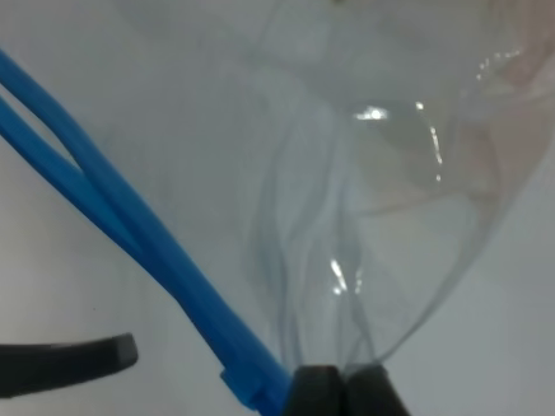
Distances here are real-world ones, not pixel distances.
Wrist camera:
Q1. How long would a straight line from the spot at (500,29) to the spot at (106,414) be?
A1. Around 288 millimetres

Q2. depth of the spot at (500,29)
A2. Around 240 millimetres

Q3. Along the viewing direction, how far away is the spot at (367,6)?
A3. Around 281 millimetres

